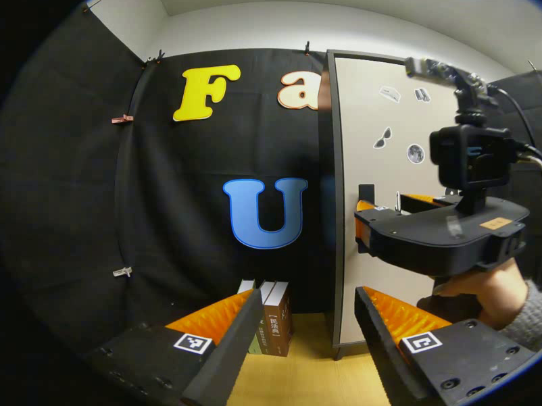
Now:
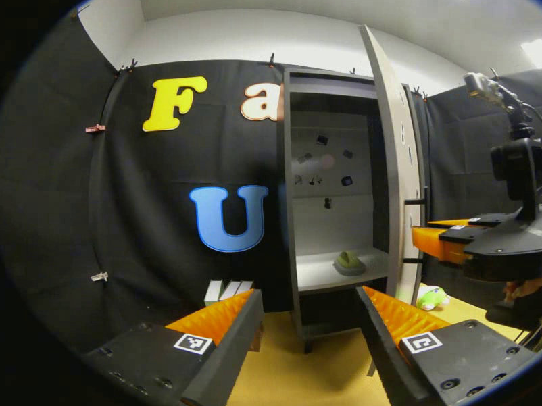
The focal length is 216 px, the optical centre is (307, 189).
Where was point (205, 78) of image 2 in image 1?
[238, 67]
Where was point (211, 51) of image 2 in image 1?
[242, 40]
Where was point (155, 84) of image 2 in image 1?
[185, 74]
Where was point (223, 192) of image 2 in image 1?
[259, 185]
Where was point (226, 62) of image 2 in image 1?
[258, 51]
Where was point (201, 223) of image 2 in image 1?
[234, 218]
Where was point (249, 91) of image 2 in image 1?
[285, 79]
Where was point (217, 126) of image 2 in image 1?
[252, 115]
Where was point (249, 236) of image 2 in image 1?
[286, 232]
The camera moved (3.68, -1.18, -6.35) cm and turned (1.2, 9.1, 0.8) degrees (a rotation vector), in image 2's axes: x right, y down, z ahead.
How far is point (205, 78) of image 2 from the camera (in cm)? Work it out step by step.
In image 1: (238, 67)
Lens distortion: too large to triangulate
Depth by eye ≈ 83.2 cm
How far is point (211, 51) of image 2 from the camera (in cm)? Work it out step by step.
In image 1: (242, 40)
Lens distortion: too large to triangulate
Depth by eye ≈ 85.7 cm
